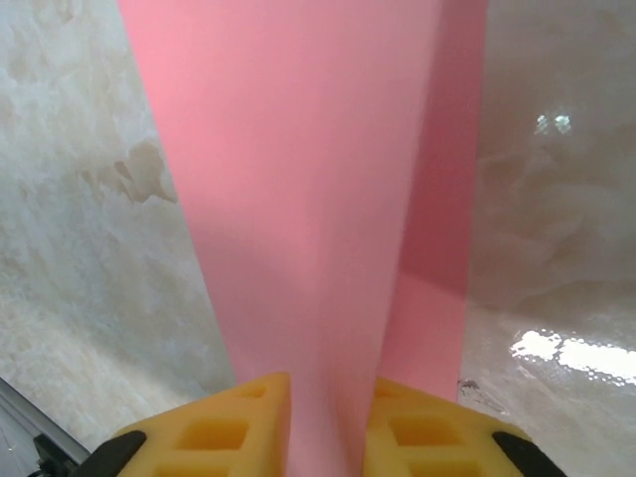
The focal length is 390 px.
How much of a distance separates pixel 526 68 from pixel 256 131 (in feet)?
0.268

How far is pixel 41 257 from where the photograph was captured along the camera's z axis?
0.945 ft

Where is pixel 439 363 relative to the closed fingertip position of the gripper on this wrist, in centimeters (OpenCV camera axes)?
(3.7, 0.2, 2.8)

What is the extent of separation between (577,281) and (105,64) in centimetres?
19.4

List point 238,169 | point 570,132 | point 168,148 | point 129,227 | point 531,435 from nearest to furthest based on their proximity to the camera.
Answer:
point 570,132 < point 531,435 < point 238,169 < point 168,148 < point 129,227

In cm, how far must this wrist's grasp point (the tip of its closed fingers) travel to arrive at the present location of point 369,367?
4.7

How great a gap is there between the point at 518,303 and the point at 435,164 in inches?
1.69

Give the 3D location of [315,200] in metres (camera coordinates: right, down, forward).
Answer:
(-0.001, -0.014, 0.127)

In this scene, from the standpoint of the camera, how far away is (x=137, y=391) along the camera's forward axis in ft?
0.863

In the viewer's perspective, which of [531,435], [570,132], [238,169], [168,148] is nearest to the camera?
[570,132]

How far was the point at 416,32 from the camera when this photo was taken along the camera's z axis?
3.73 inches

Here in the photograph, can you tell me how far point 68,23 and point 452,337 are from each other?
208 millimetres

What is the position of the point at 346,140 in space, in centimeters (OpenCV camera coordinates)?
(0.8, -3.0, 11.4)

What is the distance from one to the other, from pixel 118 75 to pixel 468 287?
16.4cm

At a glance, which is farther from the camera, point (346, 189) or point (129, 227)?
point (129, 227)

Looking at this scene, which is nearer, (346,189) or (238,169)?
(346,189)

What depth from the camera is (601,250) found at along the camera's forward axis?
89 millimetres

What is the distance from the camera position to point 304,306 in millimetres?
145

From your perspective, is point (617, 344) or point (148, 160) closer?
point (617, 344)

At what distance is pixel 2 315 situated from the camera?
1.326 feet

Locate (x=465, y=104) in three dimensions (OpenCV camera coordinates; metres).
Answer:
(0.036, -0.033, 0.094)

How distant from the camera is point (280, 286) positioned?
14.9cm

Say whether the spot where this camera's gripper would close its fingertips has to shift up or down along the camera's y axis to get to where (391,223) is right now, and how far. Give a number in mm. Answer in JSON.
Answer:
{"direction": "up", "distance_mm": 41}

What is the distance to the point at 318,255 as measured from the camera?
134mm

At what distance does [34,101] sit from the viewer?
21.7 centimetres

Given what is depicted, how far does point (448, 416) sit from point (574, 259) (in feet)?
0.172

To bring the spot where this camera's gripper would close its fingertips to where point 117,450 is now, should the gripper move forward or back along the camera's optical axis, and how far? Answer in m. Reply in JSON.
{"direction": "back", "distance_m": 0.035}
